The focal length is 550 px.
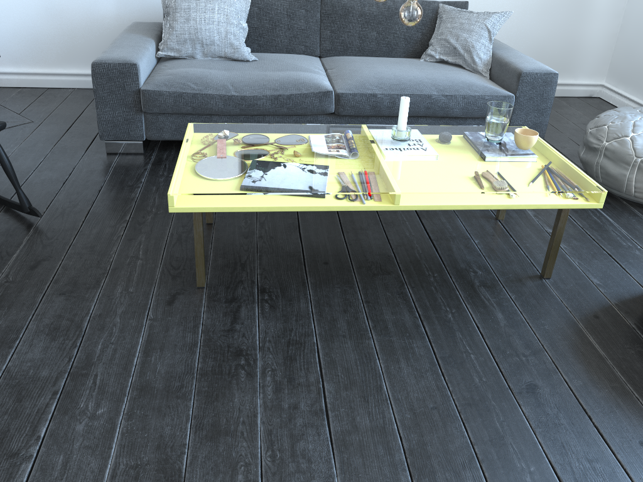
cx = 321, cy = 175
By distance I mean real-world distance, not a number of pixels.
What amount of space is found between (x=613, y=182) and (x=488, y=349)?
1385 millimetres

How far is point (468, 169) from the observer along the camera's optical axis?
37.3 feet

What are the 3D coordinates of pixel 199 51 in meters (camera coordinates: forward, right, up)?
(3.07, -0.68, 0.69)

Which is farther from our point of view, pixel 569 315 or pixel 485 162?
pixel 485 162

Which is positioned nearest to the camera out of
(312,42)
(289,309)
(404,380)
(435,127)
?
(404,380)

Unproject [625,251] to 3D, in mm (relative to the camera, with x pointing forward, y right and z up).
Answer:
(2229, 1224, -310)

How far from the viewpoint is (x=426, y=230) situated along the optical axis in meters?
2.31

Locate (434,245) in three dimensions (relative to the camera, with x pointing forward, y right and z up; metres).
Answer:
(2.21, 0.45, -0.28)

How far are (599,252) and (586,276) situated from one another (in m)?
0.22

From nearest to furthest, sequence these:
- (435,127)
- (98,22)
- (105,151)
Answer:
1. (105,151)
2. (98,22)
3. (435,127)

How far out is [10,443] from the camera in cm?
131

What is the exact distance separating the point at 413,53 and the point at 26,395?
2.79 m

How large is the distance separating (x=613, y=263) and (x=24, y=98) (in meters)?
3.44

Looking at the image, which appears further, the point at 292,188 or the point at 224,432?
the point at 292,188

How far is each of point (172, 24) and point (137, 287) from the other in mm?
1688

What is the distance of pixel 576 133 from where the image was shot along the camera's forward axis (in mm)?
3471

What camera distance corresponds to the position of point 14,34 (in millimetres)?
3594

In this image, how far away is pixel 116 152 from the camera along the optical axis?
2.82m

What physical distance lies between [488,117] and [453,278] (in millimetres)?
625

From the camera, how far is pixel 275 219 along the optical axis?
91.1 inches

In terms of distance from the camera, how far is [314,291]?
189 cm

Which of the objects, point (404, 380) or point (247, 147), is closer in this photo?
point (404, 380)

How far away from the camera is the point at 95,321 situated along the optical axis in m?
1.70
